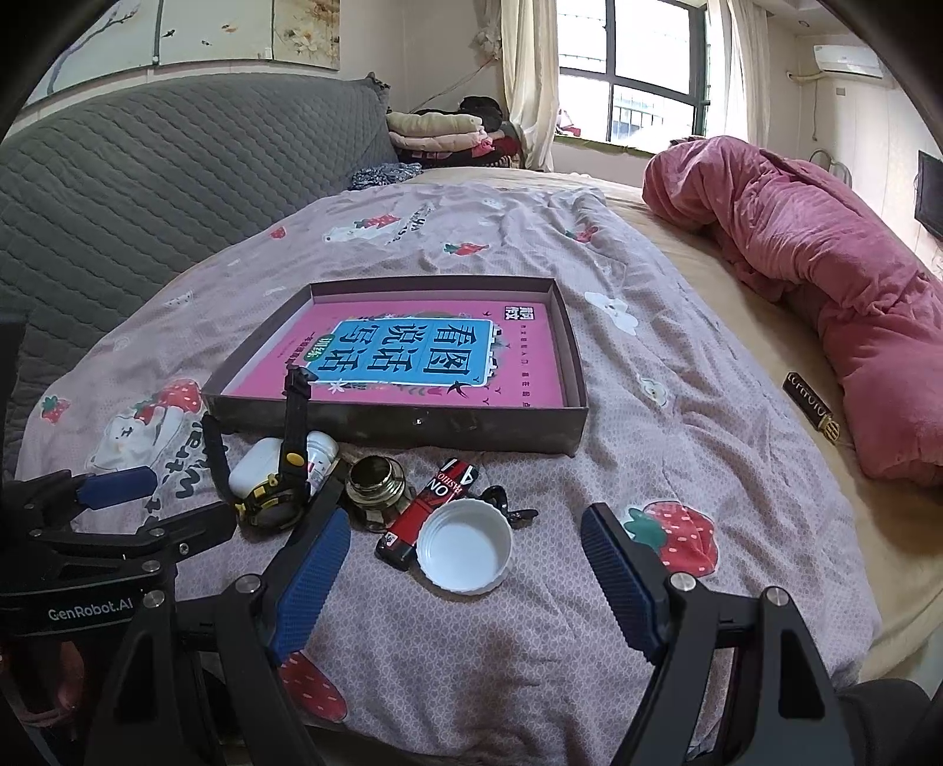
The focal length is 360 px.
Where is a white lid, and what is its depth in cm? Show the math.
Position in the image: (466, 544)
Endpoints: (418, 535), (510, 556)
Apparent size = √((510 - 418)² + (556 - 535)²) = 94 px
Physical size ≈ 5.0 cm
Distance = focal length × physical size / apparent size = 360 × 5.0 / 94 = 19.1 cm
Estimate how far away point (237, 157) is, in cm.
65.6
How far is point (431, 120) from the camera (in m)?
1.446
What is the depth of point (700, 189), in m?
0.586
